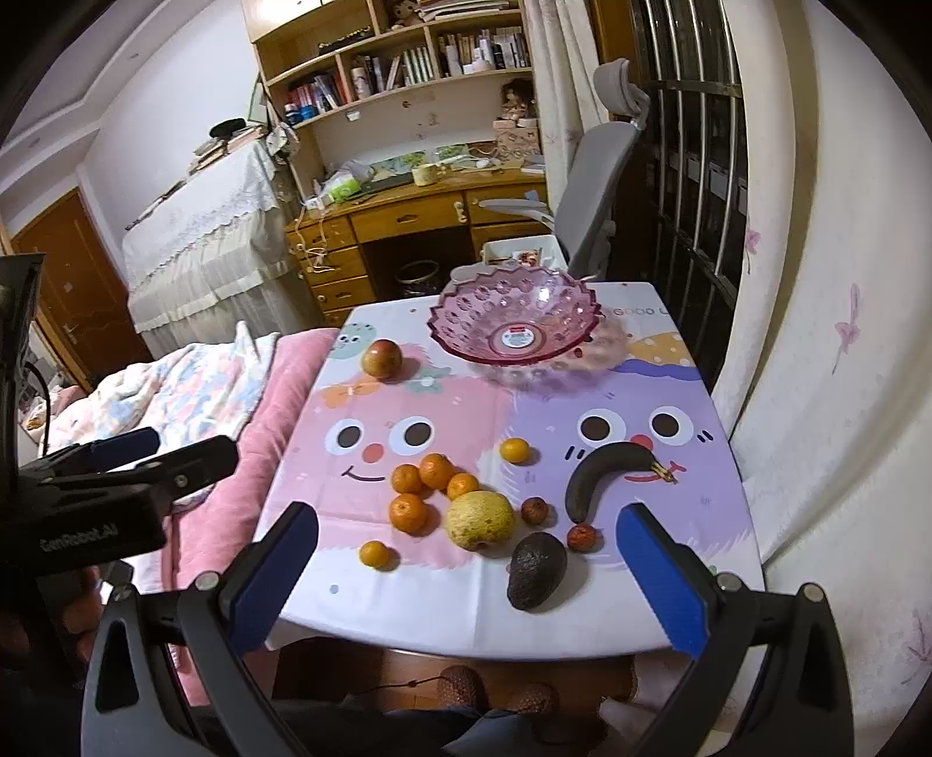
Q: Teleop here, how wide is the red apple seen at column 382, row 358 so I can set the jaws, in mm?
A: 68 mm
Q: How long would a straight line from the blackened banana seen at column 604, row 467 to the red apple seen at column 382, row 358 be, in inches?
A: 14.7 in
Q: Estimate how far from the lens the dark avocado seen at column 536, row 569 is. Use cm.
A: 30.8 cm
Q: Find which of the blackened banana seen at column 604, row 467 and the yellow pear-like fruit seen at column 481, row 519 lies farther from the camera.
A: the blackened banana
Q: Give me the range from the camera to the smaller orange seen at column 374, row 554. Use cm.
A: 37.0 cm
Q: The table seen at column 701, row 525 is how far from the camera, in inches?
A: 13.2 in
